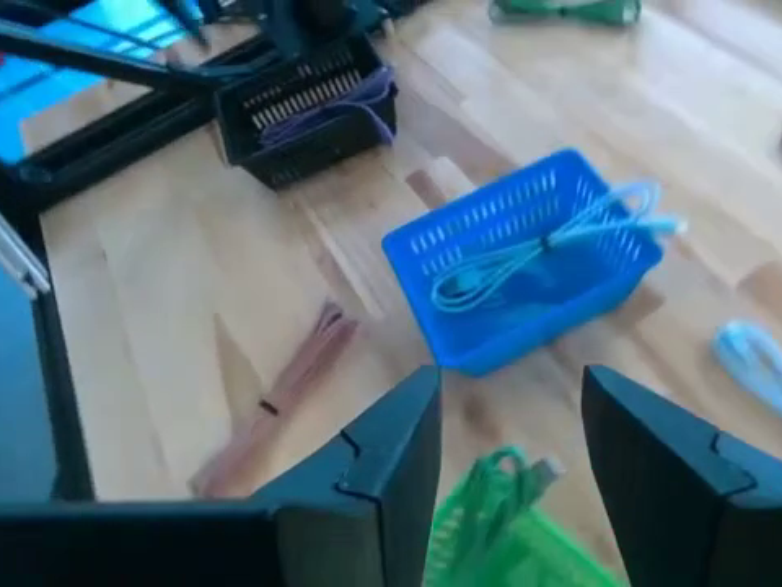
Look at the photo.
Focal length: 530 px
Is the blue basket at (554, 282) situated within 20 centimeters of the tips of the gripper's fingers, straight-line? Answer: No.
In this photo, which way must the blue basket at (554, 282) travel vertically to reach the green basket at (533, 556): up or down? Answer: Down.
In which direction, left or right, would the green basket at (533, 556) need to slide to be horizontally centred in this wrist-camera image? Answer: Left.
